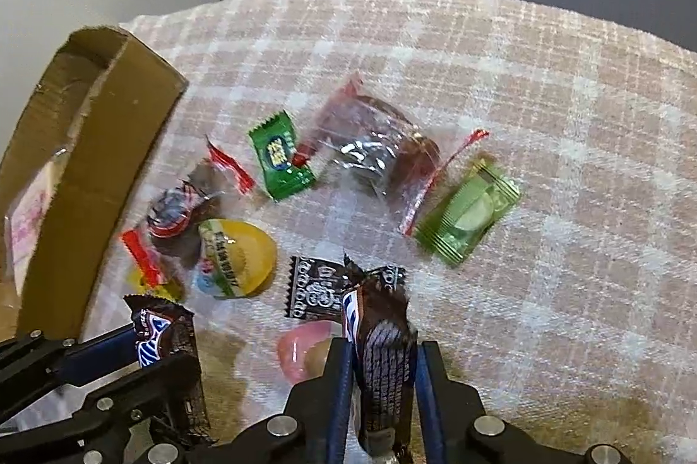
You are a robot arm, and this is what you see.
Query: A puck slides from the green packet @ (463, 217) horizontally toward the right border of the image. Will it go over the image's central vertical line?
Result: no
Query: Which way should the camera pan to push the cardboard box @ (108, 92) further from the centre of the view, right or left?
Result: right
